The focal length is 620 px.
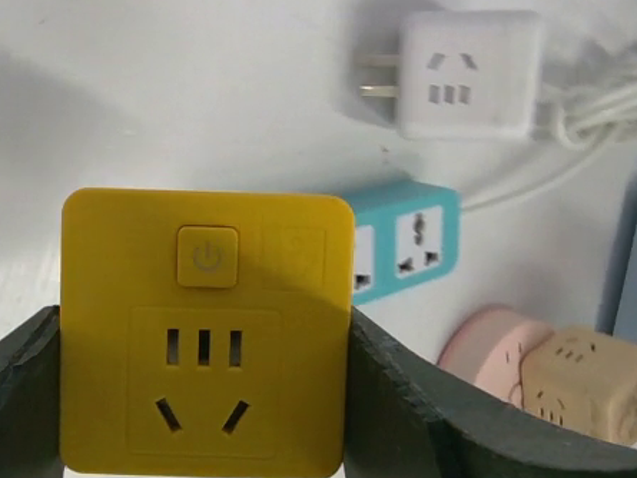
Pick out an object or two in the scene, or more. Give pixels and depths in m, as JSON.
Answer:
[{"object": "yellow socket adapter", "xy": [258, 308], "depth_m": 0.123}]

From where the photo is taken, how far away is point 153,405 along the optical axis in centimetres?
12.1

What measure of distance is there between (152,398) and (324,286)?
0.04m

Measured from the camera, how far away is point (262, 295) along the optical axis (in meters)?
0.12

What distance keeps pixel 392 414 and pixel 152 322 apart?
0.159 ft

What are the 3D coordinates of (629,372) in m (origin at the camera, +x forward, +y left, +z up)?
(0.402, -0.177, -0.078)

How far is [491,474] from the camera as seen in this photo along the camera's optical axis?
0.07m

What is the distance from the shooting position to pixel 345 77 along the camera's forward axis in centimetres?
32.5

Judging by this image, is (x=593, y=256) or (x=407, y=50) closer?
(x=407, y=50)

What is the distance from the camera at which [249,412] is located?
12.4 cm

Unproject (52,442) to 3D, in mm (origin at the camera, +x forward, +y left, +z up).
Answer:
(112, 50, -39)

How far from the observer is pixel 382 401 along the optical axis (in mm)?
107

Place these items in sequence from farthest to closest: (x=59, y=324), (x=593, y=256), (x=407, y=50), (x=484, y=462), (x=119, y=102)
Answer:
1. (x=593, y=256)
2. (x=407, y=50)
3. (x=119, y=102)
4. (x=59, y=324)
5. (x=484, y=462)

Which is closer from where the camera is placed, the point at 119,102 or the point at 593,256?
the point at 119,102

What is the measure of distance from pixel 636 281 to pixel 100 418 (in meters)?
0.49

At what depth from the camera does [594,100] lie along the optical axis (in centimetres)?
40.7

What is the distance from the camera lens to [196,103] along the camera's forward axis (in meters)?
0.27

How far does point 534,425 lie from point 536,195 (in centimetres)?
38.6
